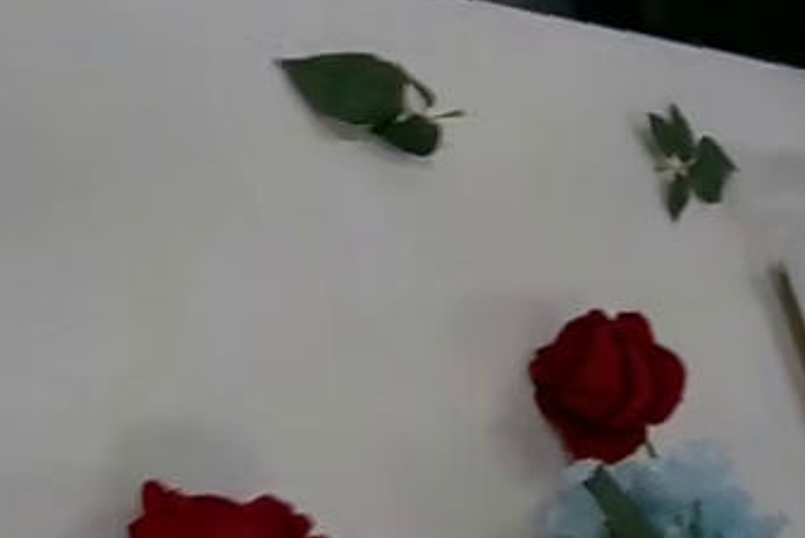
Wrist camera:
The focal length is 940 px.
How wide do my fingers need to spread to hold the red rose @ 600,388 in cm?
I'd put it at 8.0 cm.
